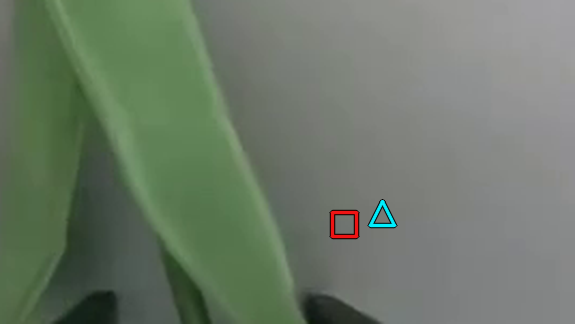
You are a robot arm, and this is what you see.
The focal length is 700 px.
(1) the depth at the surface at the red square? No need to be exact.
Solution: 10 centimeters
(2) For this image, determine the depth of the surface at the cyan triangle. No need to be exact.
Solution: 10 centimeters
